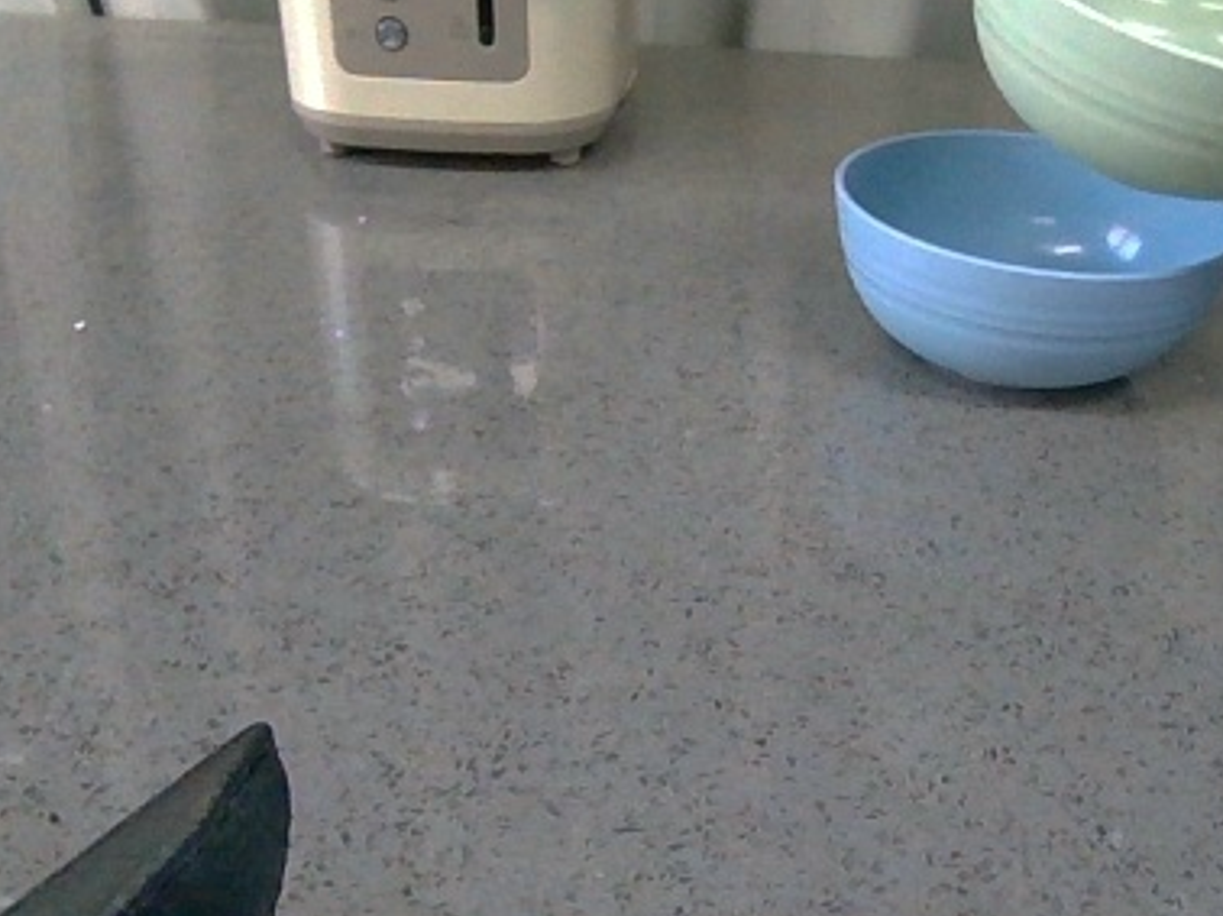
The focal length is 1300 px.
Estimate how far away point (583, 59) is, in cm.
56.1
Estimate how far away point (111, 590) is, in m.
0.32
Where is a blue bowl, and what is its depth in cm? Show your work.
Position in the image: (1027, 273)
Edge pixels: (834, 196), (1194, 325)
Span in the image = √((1194 − 834)² + (325 − 196)²) = 382 px
Actual span ≈ 11.6 cm
Depth = focal length × actual span / span in the image = 1300 × 11.6 / 382 = 39.5 cm
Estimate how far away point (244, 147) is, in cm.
60.8
